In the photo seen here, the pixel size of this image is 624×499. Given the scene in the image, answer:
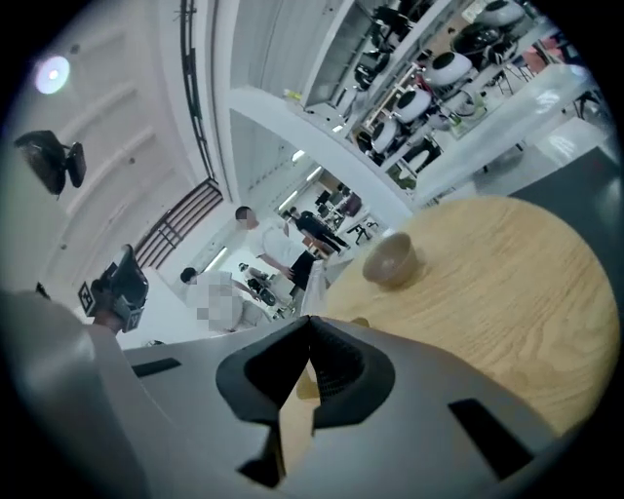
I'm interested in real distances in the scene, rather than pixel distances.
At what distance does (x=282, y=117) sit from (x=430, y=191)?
1.40 m

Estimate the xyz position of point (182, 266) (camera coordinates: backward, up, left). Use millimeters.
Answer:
(-2562, -382, 2749)

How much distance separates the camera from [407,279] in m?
0.23

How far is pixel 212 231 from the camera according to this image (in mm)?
2919

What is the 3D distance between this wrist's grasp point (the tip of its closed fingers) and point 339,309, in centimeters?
29.7

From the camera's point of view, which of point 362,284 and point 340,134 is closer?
point 362,284

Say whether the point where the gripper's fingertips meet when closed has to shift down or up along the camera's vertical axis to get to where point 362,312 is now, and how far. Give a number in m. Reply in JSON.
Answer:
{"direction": "down", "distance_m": 0.080}

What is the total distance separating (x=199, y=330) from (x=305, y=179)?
6315mm

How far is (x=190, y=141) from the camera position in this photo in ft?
10.78

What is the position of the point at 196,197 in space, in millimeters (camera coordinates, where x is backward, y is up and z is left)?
(-3042, 1282, 2877)

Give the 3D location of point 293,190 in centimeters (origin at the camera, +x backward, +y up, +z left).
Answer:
(-601.4, 246.8, 75.7)

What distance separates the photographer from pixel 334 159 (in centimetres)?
118.2

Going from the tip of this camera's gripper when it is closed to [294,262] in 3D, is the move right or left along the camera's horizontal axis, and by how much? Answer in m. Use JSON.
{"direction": "left", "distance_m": 0.190}

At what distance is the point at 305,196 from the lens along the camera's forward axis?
6.48 meters

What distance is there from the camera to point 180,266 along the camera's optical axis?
8.367 feet

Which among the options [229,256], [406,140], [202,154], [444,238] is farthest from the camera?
[229,256]

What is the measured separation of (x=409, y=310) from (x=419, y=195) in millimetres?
1290

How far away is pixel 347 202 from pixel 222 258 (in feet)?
12.86

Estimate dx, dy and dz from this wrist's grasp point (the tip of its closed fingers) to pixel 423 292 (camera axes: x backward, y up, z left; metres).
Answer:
(-0.084, -0.015, -0.178)

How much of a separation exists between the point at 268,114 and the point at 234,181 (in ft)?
5.39

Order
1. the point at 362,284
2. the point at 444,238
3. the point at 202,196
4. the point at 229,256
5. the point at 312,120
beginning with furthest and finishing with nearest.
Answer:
1. the point at 229,256
2. the point at 202,196
3. the point at 312,120
4. the point at 362,284
5. the point at 444,238

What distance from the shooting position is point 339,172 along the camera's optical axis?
1254 mm

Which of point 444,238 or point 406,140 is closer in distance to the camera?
point 444,238

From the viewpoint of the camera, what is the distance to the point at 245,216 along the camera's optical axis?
1741 millimetres

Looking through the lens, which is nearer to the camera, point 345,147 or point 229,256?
point 345,147

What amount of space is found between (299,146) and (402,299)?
145.8 cm

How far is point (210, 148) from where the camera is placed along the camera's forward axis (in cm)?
174.1
